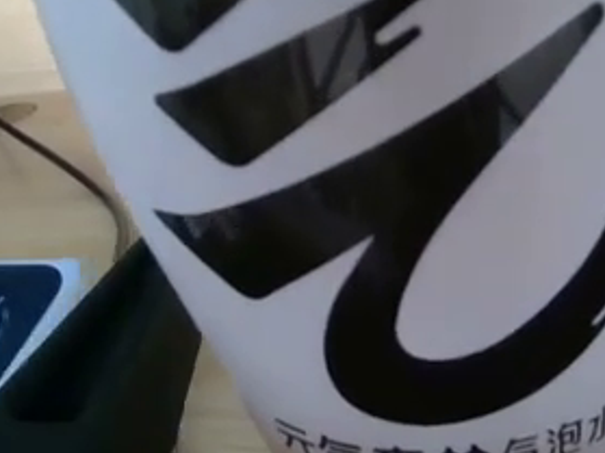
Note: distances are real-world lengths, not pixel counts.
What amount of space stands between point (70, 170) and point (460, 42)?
1.283 feet

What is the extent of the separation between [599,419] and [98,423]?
53mm

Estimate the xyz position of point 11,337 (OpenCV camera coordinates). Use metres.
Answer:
(-0.064, 0.025, 0.175)

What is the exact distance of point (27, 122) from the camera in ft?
1.620

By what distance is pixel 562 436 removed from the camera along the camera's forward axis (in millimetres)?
67

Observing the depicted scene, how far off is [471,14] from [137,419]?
0.207 ft

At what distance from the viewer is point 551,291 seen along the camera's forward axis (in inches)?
2.28

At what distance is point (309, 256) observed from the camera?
59 mm

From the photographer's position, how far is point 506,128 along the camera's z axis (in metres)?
0.051

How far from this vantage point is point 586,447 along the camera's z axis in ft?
0.227

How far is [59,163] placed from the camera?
1.389ft

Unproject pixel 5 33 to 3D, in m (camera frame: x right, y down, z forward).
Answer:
(-0.194, -0.129, 0.522)

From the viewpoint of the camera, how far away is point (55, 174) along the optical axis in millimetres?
416

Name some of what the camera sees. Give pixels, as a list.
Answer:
- bottle [423,172]
